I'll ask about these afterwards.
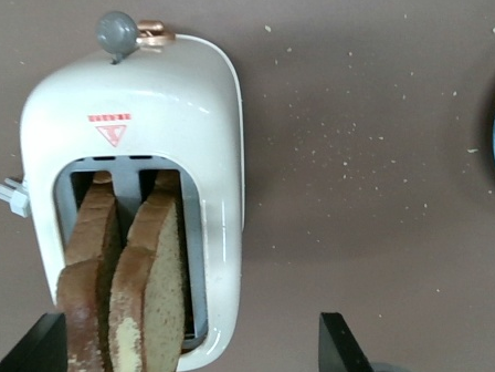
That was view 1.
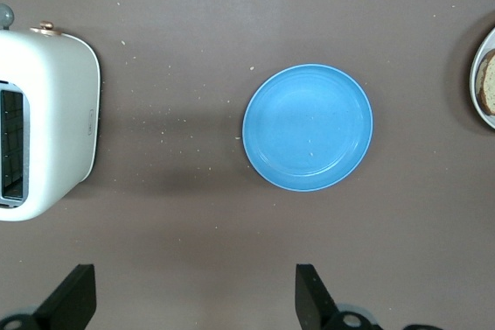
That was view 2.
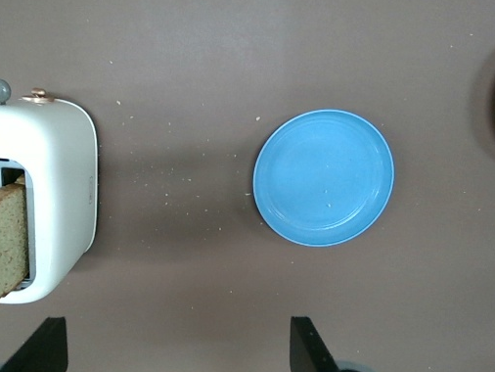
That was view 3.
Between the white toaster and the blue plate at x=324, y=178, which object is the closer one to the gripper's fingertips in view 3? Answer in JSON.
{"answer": "white toaster"}
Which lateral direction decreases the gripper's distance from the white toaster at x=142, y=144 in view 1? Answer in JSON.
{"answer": "left"}
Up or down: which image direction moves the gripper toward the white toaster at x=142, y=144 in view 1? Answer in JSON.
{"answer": "up"}
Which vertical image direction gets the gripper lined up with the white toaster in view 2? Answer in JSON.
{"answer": "up"}
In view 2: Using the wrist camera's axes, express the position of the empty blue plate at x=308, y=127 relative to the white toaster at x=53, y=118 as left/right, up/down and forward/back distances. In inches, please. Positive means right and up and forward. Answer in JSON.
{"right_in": 12.9, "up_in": -0.1, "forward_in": 5.9}
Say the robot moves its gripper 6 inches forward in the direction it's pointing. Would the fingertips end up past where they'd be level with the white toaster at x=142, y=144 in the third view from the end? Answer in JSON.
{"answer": true}
